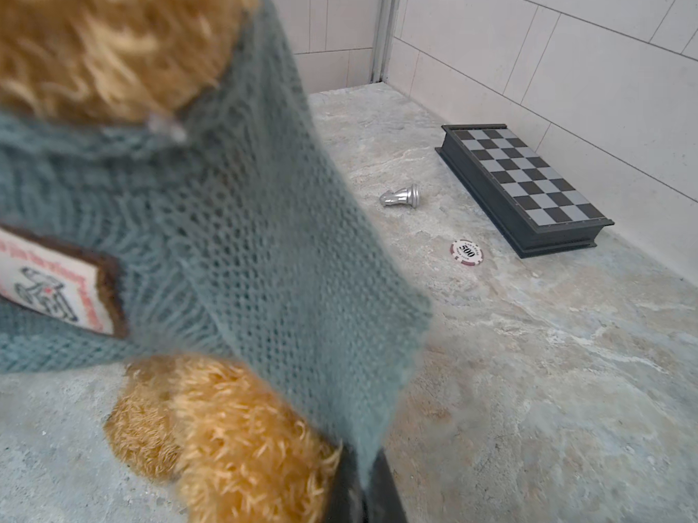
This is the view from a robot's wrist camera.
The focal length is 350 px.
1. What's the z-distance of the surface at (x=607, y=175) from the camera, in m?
approx. 0.502 meters
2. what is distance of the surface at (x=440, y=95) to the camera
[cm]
approx. 69.8 centimeters
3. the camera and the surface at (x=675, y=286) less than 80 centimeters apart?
yes
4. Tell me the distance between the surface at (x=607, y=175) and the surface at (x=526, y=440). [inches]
approx. 16.0 inches
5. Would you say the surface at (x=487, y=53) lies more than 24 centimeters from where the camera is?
yes
